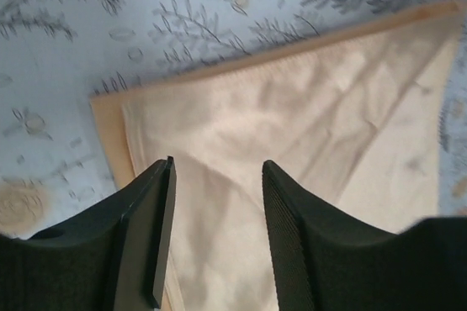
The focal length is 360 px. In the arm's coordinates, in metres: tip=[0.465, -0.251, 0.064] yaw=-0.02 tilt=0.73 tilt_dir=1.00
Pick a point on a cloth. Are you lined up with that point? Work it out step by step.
Cloth: pixel (330, 109)
Spot straight below the gripper: (178, 131)
Gap right in the picture ≈ 0.101 m
Gap up in the picture ≈ 0.002 m
Picture right, in the arm's axes = (cos(yaw), sin(yaw)) = (cos(-0.02), sin(-0.02)) = (1.000, -0.020)
Picture up, in the arm's axes = (-sin(yaw), cos(yaw)) = (0.020, 1.000)
Move = gap right × picture right + gap up × picture up = 0.101 × (1.000, -0.020) + 0.002 × (0.020, 1.000) = (0.101, 0.000) m
Target = tip + move = (0.465, -0.251) + (0.101, 0.000) = (0.566, -0.251) m
Length of the move = √(0.101² + 0.000²) = 0.101 m
Lined up (within 0.02 m)? 0.101 ≥ 0.02, so no
